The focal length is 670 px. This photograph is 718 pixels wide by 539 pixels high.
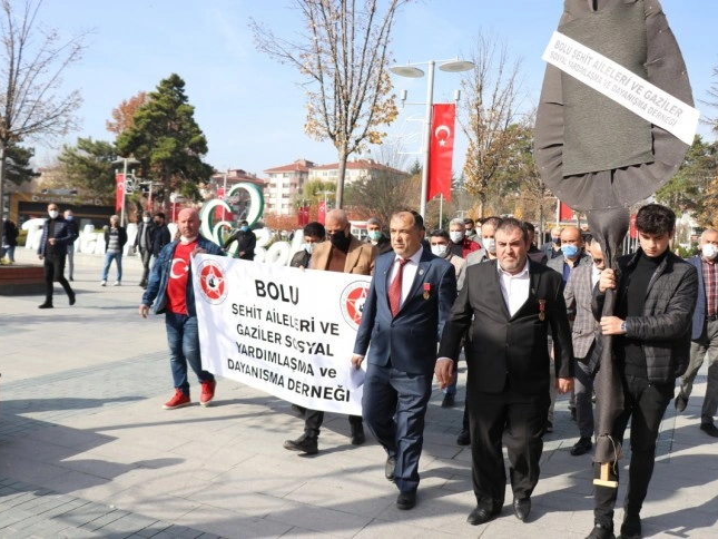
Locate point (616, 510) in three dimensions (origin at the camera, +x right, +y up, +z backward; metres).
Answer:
(1.64, -1.53, -4.26)

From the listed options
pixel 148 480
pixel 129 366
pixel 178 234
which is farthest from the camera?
pixel 129 366

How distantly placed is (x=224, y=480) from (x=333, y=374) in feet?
3.81

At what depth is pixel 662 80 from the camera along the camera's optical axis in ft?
11.0

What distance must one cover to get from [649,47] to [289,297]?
3313 millimetres

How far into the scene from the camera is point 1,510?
13.1 ft

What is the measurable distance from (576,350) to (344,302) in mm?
1982

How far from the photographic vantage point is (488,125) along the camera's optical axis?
2393 centimetres

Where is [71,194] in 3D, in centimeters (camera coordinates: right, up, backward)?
(-2942, 770, -6902)

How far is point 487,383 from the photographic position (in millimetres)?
4052

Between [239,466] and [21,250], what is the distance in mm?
27846

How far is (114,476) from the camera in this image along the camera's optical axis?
4.60m

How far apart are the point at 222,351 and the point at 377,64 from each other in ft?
26.5

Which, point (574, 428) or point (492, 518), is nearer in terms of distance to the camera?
point (492, 518)

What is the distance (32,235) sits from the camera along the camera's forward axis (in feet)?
98.1

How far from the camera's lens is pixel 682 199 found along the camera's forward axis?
6472cm

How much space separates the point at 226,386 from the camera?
724 cm

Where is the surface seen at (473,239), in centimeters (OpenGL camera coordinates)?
(186, 48, -1087)

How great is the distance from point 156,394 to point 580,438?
4057 millimetres

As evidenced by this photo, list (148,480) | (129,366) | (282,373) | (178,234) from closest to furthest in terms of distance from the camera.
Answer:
(148,480), (282,373), (178,234), (129,366)

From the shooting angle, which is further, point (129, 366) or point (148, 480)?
point (129, 366)

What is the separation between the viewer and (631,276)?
151 inches

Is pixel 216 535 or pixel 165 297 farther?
pixel 165 297
